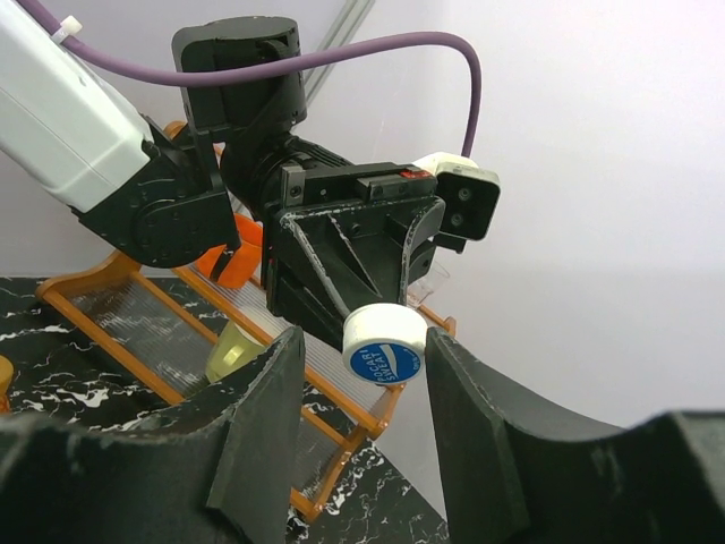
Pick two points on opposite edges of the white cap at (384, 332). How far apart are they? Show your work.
Real size ≈ 3.0 cm
Opposite edges: (378, 384), (389, 303)
Size in the image = √((389 - 378)² + (384 - 303)²) = 82 px
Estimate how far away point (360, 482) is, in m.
0.727
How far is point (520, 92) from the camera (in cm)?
71.7
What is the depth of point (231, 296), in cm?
64.5
